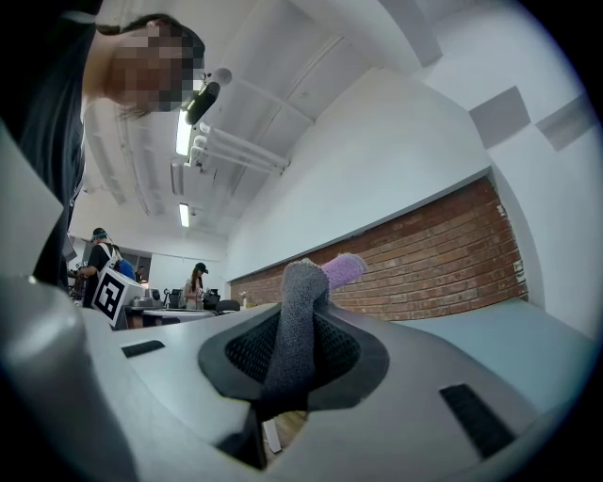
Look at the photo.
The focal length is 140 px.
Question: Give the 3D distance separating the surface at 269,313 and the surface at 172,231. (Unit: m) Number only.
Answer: 5.59

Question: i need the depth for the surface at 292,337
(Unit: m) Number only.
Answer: 0.08

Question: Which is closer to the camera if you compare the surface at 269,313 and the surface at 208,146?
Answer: surface at 269,313

